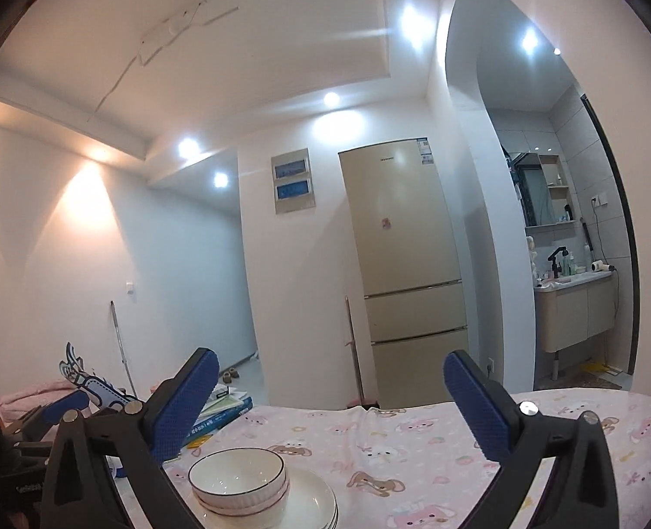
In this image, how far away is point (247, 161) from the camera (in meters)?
2.116

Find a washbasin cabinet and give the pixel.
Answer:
(578, 313)

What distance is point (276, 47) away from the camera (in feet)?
4.473

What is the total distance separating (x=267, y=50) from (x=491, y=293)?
7.123 ft

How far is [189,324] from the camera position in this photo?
2803mm

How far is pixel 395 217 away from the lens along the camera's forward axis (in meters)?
1.333

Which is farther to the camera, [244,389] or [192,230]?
[192,230]

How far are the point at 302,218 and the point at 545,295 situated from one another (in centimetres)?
175.3

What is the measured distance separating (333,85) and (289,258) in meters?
1.361

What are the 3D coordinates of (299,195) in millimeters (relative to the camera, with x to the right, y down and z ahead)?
(-195, -525, 1987)

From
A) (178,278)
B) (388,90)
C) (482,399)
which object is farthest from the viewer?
(178,278)

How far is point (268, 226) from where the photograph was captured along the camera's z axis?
2.030 m

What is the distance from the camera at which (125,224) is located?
2.094 m

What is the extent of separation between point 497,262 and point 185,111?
257.5cm

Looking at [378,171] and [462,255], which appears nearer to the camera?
[378,171]

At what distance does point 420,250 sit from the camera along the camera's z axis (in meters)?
1.296

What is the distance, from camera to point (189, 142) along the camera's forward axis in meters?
2.034

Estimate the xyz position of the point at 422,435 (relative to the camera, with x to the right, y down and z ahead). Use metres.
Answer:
(0.189, 0.331, 0.415)
